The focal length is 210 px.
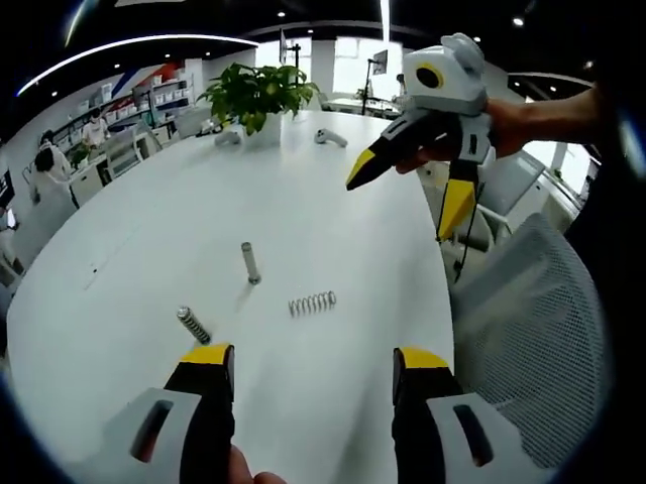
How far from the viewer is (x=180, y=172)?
0.538 m

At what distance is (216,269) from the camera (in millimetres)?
268

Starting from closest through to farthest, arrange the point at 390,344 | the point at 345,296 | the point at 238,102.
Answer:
the point at 390,344 < the point at 345,296 < the point at 238,102

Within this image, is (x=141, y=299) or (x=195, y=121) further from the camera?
(x=195, y=121)

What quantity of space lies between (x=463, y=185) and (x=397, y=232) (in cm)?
22.1

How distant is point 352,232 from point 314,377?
22.6 cm

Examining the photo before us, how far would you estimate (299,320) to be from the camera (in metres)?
0.223

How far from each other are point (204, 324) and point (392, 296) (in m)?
0.225

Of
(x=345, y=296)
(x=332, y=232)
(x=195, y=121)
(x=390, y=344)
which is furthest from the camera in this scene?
(x=195, y=121)

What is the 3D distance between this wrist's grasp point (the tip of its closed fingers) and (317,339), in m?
0.096

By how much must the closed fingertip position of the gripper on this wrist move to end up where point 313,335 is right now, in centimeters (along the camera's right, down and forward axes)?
(-0.8, 2.9, 9.5)

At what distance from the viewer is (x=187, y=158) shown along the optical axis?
64.8cm

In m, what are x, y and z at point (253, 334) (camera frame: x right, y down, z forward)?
(-0.067, 0.088, 0.207)

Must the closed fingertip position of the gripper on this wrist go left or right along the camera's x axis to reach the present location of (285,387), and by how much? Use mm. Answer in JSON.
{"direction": "left", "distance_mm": 34}

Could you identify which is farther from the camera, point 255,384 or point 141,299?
point 141,299

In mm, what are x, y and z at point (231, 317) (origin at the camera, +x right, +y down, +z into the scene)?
(-97, 74, 219)

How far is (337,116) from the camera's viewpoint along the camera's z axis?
1.373 metres

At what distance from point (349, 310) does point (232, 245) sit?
0.637 ft

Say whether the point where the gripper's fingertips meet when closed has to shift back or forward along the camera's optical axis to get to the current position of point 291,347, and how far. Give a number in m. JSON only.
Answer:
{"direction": "forward", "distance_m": 0.083}

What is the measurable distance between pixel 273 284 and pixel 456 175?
0.227 metres

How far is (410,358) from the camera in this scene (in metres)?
0.089

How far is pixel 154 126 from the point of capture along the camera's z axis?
2441 mm

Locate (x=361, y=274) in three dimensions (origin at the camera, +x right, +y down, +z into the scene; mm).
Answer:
(57, 31, 272)

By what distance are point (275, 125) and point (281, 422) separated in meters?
0.784

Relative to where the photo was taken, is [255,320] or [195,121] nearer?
[255,320]

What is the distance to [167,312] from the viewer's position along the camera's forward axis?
8.36 inches

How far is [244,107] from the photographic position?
52.5 centimetres
